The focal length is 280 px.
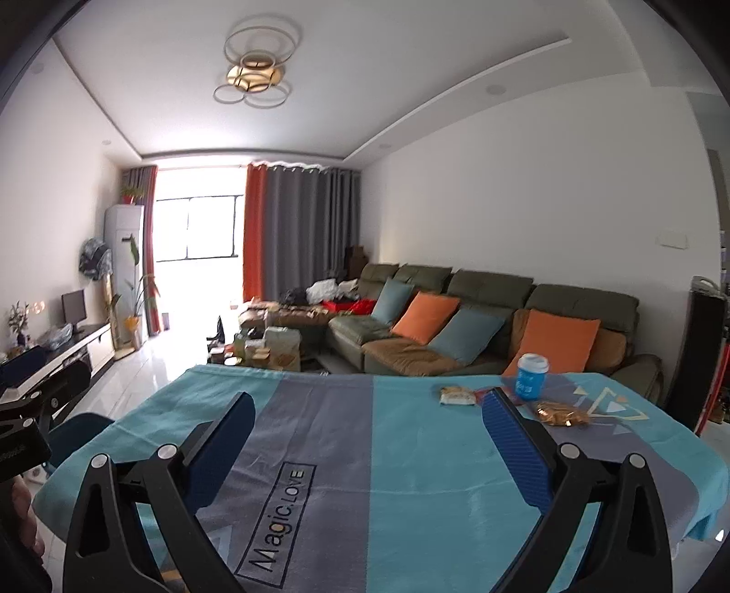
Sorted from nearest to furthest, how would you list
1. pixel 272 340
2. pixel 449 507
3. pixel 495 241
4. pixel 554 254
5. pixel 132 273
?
pixel 449 507
pixel 272 340
pixel 554 254
pixel 495 241
pixel 132 273

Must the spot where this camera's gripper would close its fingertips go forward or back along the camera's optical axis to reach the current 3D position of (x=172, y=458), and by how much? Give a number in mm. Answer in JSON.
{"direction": "back", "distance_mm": 74}

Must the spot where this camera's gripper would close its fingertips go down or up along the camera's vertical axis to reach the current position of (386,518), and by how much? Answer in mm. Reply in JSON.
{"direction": "down", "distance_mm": 149}

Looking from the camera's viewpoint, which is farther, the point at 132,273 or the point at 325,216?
the point at 325,216

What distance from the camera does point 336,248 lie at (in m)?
3.94

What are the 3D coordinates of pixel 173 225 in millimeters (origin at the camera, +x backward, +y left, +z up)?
(-3291, 2913, 1369)

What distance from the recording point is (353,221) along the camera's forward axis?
3.96 metres

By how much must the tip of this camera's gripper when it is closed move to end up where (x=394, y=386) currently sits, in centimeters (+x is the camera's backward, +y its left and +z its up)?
(-35.8, -4.7, -8.7)

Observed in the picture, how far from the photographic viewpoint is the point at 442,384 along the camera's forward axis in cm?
49.3

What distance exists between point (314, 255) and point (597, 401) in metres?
3.79

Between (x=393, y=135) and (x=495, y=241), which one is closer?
(x=495, y=241)

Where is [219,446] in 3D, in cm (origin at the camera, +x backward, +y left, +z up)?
(-7.3, 4.7, -4.1)

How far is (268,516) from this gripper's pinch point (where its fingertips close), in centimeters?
18.6

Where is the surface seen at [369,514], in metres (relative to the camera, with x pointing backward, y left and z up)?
(-0.214, -0.001, -0.184)

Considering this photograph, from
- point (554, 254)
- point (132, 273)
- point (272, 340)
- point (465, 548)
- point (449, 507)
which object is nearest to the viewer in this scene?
point (465, 548)

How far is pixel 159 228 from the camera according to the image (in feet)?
10.46

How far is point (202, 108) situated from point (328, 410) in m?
2.82

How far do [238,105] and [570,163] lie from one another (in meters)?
2.69

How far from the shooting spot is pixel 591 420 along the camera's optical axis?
0.32 m

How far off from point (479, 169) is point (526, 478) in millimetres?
2412

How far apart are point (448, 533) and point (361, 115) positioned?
9.948ft

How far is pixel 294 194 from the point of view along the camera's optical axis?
11.621 feet

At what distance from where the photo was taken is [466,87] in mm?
1487

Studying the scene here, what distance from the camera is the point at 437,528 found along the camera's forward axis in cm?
19.2

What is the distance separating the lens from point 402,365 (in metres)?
1.50

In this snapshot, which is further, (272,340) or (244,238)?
(244,238)

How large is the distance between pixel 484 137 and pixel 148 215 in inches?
152.47
